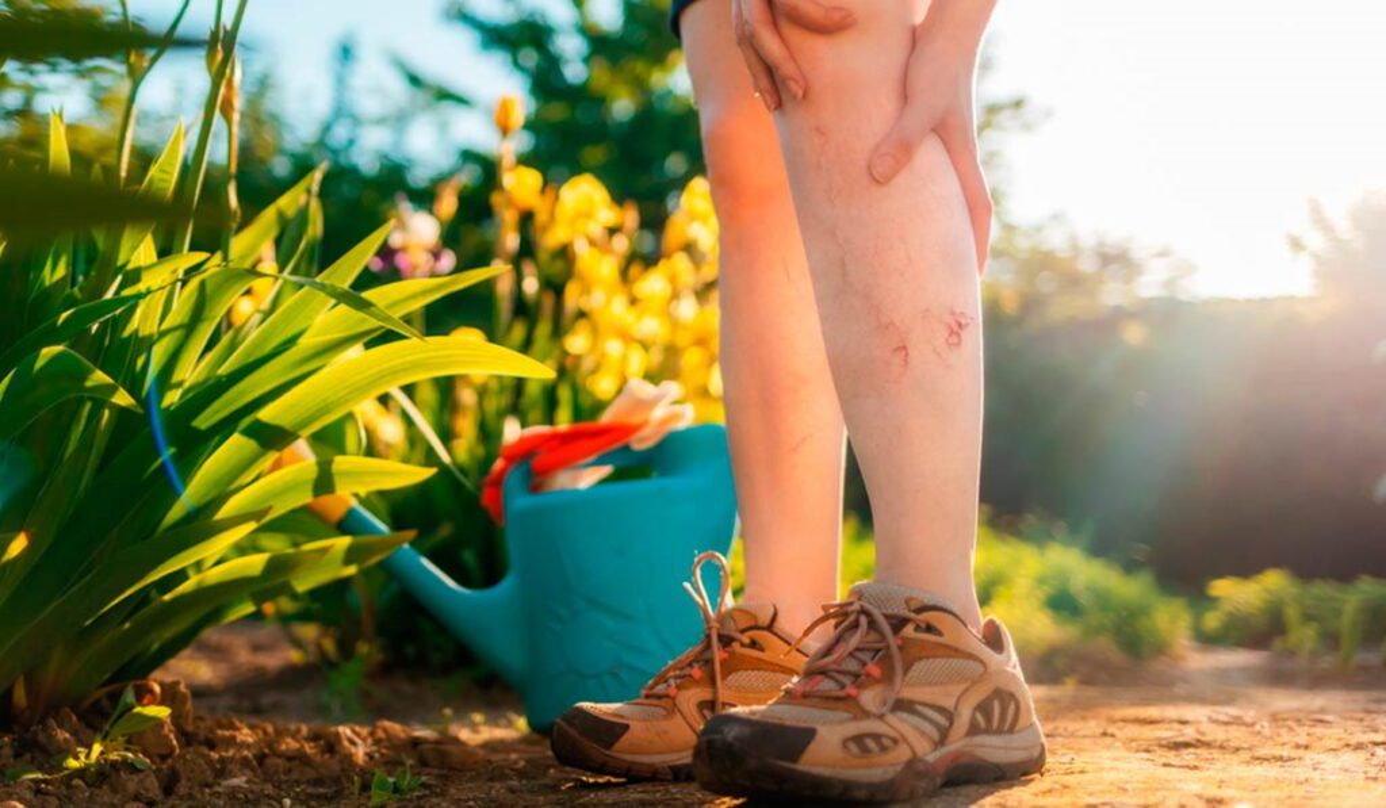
How far from the camera would you say the teal watering can at (588, 575) is? Reply in plain English.

Looks like 6.1 feet.

I want to know how far the green plant leaf at (347, 395) is from the camera. Reply in plain English.

About 5.3 feet.

Tell me the distance between the camera and the hiking sneaker at (684, 692). Reply in plain English.

About 5.0 feet from the camera.

Guess how far pixel (804, 389) is from the lens. Reply in plain English.

5.1 feet, roughly.

Estimate the camera's range to pixel (925, 569). Reply in plain English.

Around 4.5 feet.

I'd like to know the distance between the teal watering can at (588, 575) and the hiking sneaker at (684, 692). Reply in plain English.

About 1.2 feet.

How far away from the viewer does pixel (944, 241) sit? Reply in plain English.

Looks like 4.5 feet.

Distance of the green plant leaf at (347, 395) relative to pixel (804, 389)? Reply in plain English.

My estimate is 1.1 feet.

